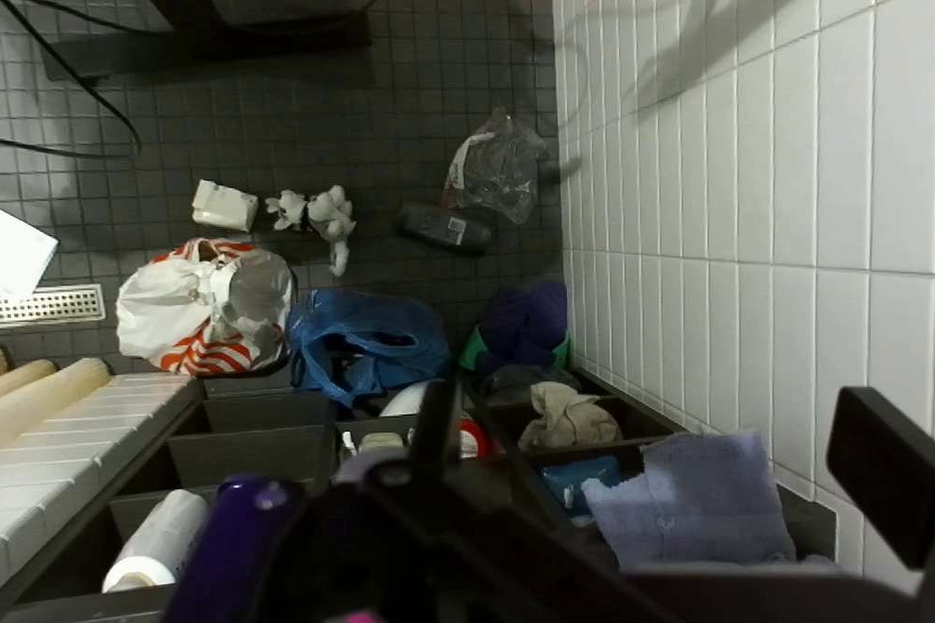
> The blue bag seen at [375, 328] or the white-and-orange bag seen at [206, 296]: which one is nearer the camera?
That would be the white-and-orange bag.
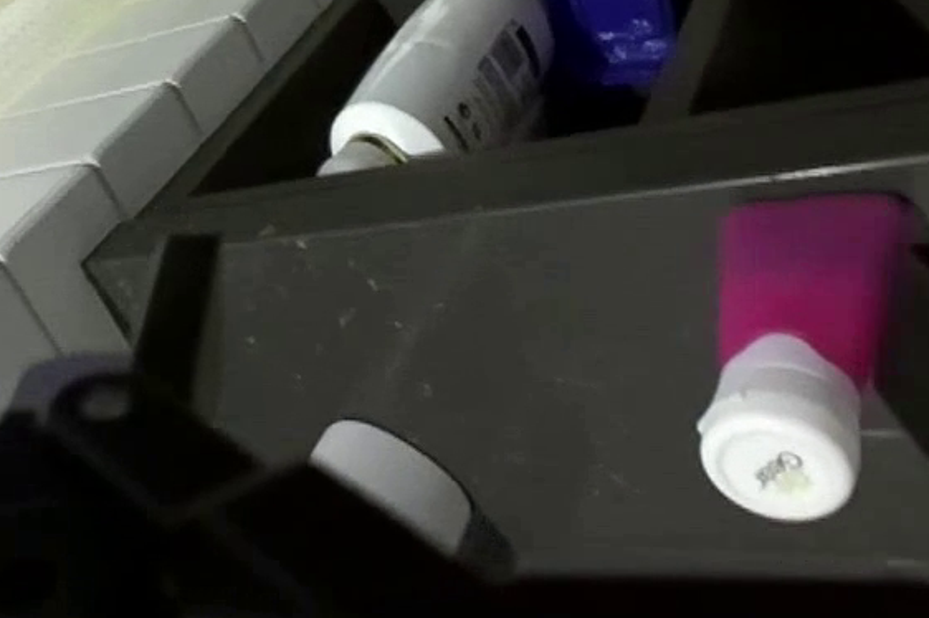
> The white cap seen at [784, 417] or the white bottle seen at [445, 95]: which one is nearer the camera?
That would be the white cap.
